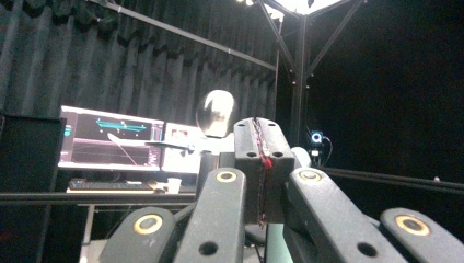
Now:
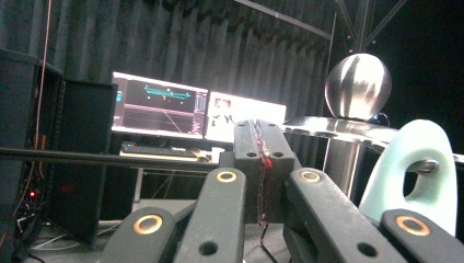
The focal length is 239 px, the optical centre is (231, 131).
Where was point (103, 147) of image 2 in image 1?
[47, 185]
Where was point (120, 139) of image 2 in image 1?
[68, 176]
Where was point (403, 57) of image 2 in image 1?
[336, 88]
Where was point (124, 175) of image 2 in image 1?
[71, 216]
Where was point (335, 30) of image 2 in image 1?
[279, 64]
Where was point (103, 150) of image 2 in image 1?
[47, 189]
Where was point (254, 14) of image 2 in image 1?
[208, 50]
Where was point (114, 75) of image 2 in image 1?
[63, 109]
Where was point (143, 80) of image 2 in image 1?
[95, 113]
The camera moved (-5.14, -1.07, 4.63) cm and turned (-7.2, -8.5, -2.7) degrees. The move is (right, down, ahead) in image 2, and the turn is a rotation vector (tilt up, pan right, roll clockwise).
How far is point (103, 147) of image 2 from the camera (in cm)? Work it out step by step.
Same point in image 1: (47, 185)
Lens distortion: small
Corrected for the turn = (47, 185) rotated by (7.2, 8.5, 2.7) degrees = (99, 144)
Parallax in x = 99 - 103 = -4 px, too small to triangulate
Depth by eye: about 141.0 cm
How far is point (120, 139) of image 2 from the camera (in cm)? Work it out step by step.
Same point in image 1: (68, 176)
Lens distortion: small
Corrected for the turn = (68, 176) rotated by (7.2, 8.5, 2.7) degrees = (116, 137)
Parallax in x = 116 - 120 = -4 px, too small to triangulate
Depth by eye: about 161.2 cm
